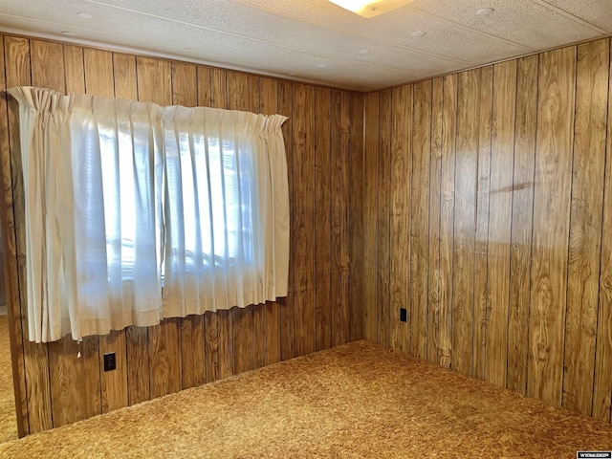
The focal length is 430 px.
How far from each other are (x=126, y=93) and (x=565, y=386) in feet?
11.3

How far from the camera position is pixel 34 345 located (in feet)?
8.49

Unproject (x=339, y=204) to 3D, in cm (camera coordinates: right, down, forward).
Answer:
(31, -23, 399)

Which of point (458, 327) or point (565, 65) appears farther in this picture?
point (458, 327)

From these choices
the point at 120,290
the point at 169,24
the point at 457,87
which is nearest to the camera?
the point at 169,24

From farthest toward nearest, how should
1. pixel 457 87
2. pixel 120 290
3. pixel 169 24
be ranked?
pixel 457 87, pixel 120 290, pixel 169 24

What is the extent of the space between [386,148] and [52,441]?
327 cm

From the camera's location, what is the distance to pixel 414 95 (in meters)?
3.67

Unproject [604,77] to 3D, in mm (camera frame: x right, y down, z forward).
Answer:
(1769, -897, 2574)

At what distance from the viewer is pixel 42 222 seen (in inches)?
98.4

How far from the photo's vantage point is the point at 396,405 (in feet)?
9.62

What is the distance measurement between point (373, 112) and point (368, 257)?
1.37 metres

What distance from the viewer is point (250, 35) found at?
2518mm

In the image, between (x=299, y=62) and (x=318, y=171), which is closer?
(x=299, y=62)

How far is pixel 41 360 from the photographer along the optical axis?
262 cm

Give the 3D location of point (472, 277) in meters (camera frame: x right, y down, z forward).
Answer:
(1.28, 0.37, 3.34)

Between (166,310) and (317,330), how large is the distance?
4.84ft

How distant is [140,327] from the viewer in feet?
9.70

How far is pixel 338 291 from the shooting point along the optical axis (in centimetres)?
407

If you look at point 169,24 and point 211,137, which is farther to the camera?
point 211,137

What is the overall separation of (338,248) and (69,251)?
2244 mm

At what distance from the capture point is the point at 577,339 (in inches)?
109

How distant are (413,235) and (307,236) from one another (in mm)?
920
